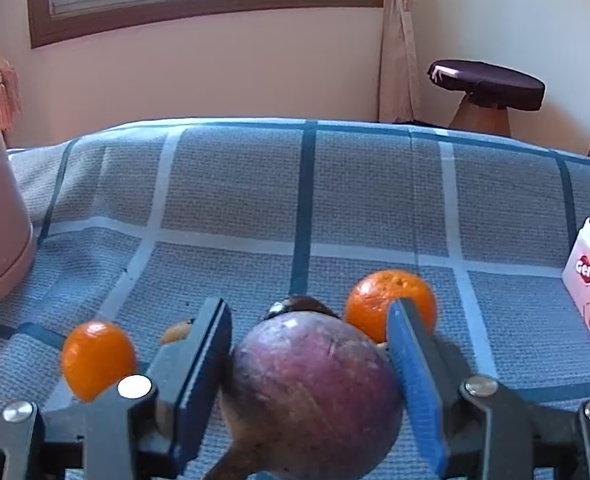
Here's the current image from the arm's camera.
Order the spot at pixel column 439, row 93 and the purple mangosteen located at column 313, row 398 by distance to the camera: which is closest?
The purple mangosteen located at column 313, row 398 is nearer.
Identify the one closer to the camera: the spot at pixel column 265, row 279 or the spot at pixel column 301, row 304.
Pretty sure it's the spot at pixel column 301, row 304.
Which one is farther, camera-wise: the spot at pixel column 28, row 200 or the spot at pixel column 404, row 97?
The spot at pixel column 404, row 97, I'd say.
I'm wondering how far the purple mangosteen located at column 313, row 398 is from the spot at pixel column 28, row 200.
roughly 33.0 cm
